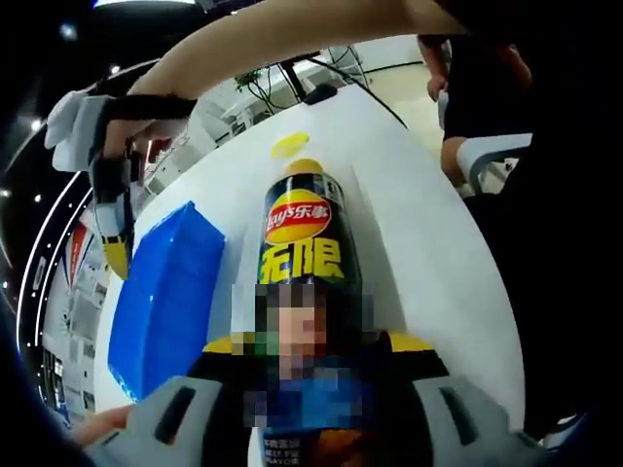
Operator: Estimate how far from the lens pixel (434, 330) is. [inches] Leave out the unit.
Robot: 4.3
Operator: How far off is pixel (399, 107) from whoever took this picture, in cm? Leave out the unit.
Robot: 180.9
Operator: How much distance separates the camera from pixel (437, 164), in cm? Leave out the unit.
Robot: 18.6
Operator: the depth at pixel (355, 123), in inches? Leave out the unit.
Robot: 12.1
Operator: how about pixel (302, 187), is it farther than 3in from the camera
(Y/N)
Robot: Y
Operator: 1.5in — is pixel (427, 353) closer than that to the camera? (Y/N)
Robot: N
